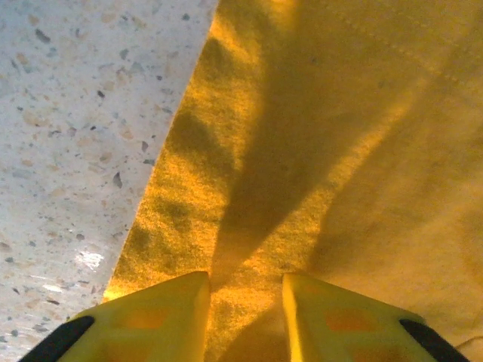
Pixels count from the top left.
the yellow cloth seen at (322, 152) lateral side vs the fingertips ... right
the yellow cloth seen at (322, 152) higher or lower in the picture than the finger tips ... higher
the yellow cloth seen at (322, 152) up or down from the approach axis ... up
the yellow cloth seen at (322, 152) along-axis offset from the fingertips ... 1.2 cm
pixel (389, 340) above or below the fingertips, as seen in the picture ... below
